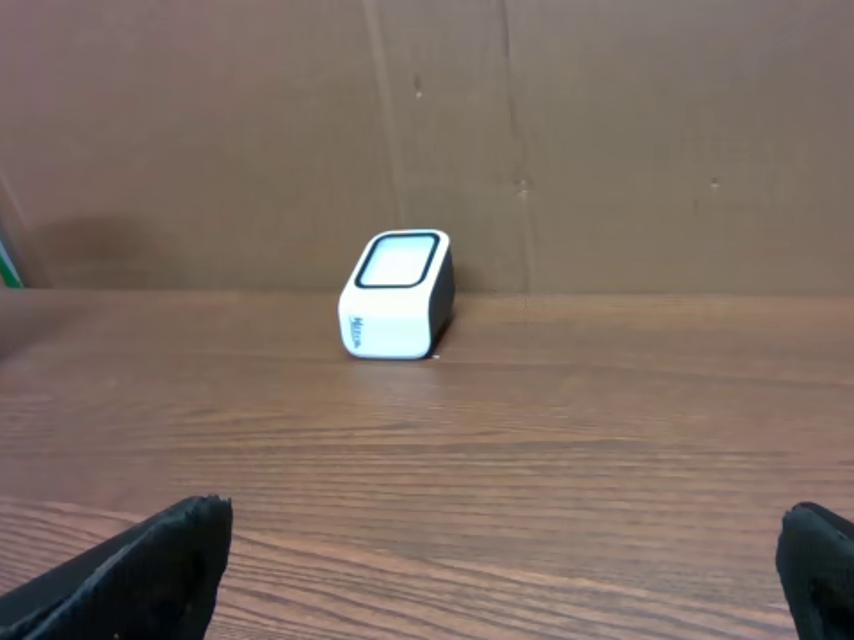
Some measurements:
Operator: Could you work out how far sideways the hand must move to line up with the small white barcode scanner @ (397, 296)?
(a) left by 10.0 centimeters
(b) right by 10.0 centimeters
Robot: a
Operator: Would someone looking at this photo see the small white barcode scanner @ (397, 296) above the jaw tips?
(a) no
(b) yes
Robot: b
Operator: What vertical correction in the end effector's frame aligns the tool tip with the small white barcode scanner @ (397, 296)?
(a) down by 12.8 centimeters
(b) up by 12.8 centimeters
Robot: a
